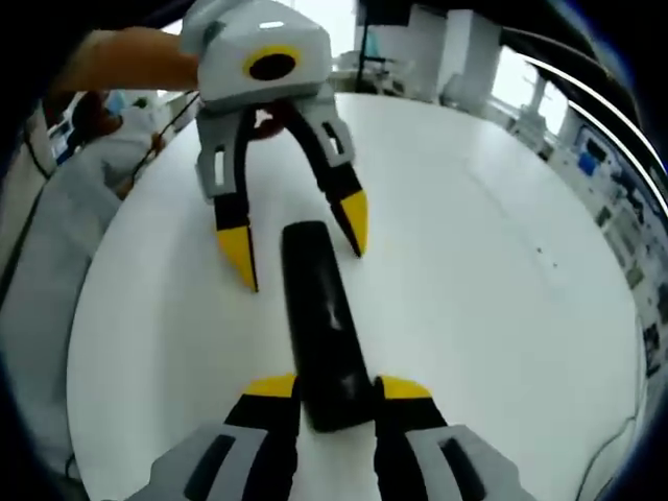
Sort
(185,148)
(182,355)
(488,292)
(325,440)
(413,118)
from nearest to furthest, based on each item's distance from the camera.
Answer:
(325,440) → (182,355) → (488,292) → (185,148) → (413,118)

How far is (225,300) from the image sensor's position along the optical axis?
6.11 inches

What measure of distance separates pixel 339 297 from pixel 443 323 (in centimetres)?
8.2

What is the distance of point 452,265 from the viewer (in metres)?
0.180

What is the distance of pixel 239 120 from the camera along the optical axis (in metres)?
0.112

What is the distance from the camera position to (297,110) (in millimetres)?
121

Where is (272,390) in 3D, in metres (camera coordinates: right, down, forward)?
(-0.028, 0.055, 0.084)

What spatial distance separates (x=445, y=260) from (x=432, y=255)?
0.043 feet

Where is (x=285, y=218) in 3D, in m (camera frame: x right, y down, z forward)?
(-0.048, -0.046, 0.205)

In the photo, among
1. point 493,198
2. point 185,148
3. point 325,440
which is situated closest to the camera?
point 325,440

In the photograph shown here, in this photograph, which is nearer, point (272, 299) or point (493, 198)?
point (272, 299)

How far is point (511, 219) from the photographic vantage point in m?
0.230

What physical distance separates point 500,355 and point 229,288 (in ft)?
0.746

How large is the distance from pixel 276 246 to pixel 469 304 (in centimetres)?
17.2

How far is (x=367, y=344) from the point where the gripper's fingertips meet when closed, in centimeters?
1.7

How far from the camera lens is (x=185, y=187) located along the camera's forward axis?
0.798 ft

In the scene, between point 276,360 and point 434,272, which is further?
point 434,272

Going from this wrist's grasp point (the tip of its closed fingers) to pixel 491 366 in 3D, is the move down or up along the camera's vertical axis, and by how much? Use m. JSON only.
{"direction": "down", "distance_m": 0.023}

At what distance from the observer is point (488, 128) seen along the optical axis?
0.534m

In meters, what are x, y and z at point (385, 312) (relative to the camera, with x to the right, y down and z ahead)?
(0.037, 0.033, 0.154)

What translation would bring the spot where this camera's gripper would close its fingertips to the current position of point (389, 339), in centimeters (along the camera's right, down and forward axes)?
(2.6, -0.5, 1.5)

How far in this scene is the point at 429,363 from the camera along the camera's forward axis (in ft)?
0.436

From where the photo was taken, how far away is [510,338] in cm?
14.0

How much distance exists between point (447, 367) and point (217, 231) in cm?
18.4

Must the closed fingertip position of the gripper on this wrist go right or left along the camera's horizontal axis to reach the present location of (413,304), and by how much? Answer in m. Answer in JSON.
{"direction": "right", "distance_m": 0.048}

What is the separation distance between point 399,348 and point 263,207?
0.599 feet
